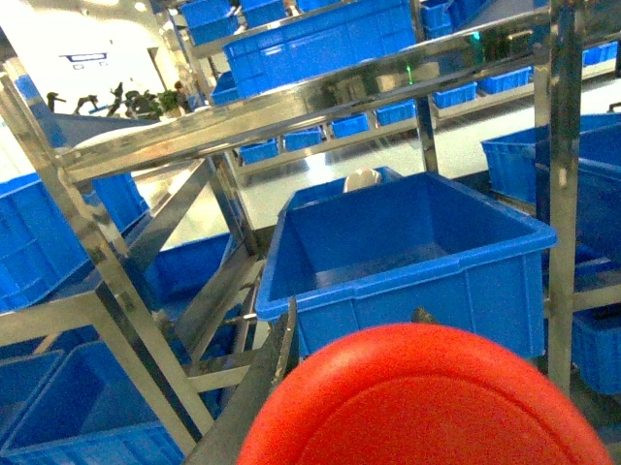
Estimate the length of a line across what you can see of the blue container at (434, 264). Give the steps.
Real size: about 35.9 cm
Endpoints: (267, 263), (541, 265)
Apparent size = sqrt((541 - 267)^2 + (265 - 263)^2) = 274 px
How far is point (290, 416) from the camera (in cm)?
6.4
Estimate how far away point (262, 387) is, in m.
0.083
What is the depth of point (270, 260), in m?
0.601
